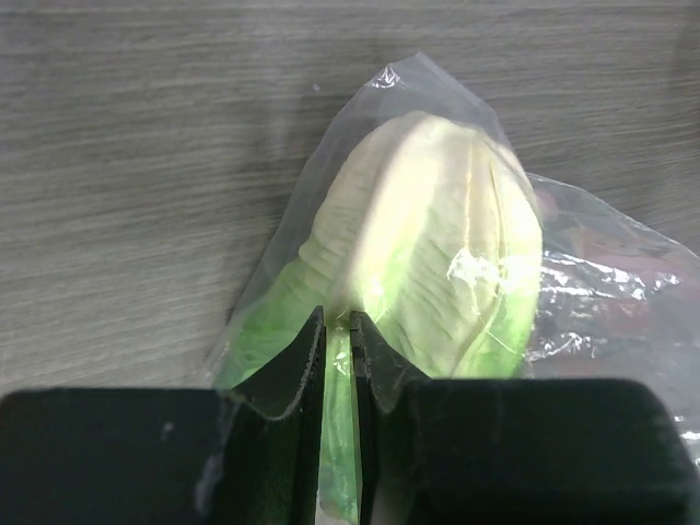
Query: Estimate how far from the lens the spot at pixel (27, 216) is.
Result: 159 mm
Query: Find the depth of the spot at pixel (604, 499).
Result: 29 mm
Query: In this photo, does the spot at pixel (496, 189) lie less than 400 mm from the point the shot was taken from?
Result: Yes
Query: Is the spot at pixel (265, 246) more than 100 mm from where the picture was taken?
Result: Yes
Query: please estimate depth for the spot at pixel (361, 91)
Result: 189 mm
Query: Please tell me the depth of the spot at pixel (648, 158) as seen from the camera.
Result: 272 mm
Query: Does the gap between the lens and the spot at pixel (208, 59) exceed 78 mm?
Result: Yes
